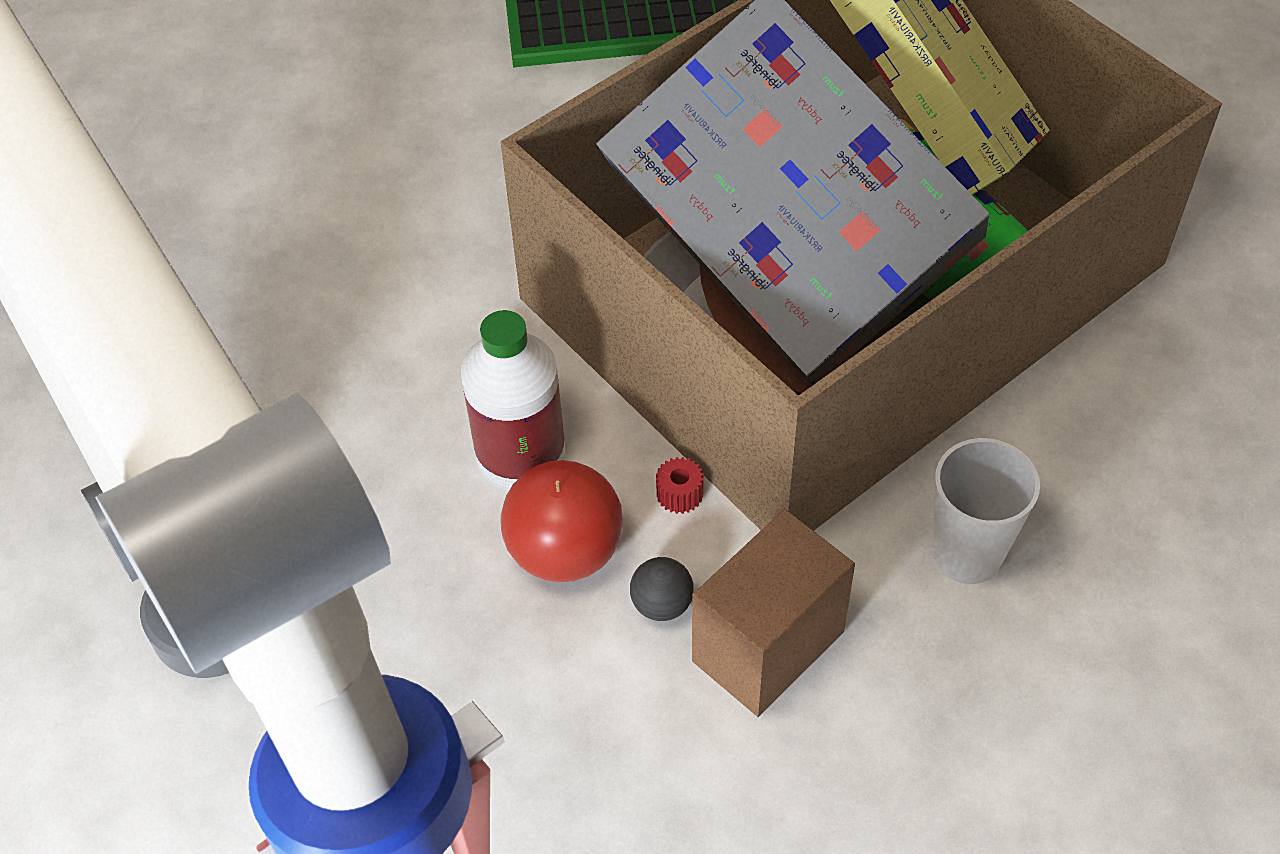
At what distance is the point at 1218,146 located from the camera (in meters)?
1.377

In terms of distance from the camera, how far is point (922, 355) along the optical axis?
3.612ft

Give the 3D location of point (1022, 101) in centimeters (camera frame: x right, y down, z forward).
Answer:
(27.5, -23.4, 121.1)

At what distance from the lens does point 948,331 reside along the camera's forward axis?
1104mm

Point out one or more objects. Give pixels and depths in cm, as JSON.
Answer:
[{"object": "box", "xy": [771, 611], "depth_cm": 103.4}, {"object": "cup", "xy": [982, 494], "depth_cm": 114.1}]

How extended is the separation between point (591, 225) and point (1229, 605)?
1.634 feet

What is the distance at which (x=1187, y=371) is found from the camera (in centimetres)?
124.6

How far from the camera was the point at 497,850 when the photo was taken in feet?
3.431

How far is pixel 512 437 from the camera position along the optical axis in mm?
1144

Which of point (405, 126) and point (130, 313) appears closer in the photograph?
point (130, 313)

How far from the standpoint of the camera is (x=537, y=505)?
110.3 centimetres

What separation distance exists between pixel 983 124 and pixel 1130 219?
0.132 meters

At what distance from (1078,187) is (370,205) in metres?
0.563

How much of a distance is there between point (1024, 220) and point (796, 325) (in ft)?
1.049

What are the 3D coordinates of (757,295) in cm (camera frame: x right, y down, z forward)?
(7.7, -8.6, 110.9)

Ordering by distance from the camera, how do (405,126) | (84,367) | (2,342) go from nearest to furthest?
(84,367), (2,342), (405,126)

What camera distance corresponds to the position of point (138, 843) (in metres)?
1.054

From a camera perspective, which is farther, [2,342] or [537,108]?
[537,108]
